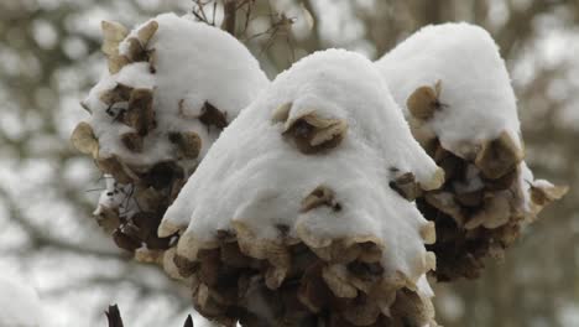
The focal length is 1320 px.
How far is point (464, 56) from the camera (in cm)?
75.9
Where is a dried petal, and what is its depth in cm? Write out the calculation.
Location: (499, 156)
Edge pixels: (481, 171), (515, 144)
Size in pixels = sqrt((515 - 481)^2 + (171 - 144)^2) = 43 px
Real size: about 2.3 cm
Distance = focal length * real size / size in pixels = 1320 * 2.3 / 43 = 70.6 cm
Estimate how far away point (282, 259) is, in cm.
61.4
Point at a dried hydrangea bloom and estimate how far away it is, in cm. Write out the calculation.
Location: (465, 143)
Edge pixels: (438, 26), (493, 254)
Size in pixels = sqrt((493 - 438)^2 + (254 - 26)^2) = 235 px
Real size: about 12.9 cm
Distance = focal length * real size / size in pixels = 1320 * 12.9 / 235 = 72.5 cm
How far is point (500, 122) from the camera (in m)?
0.72
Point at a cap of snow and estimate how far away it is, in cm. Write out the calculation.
Location: (290, 174)
Edge pixels: (183, 188), (431, 159)
Size in pixels = sqrt((431 - 183)^2 + (188 - 159)^2) = 250 px
Real size: about 12.0 cm
Distance = focal length * real size / size in pixels = 1320 * 12.0 / 250 = 63.4 cm
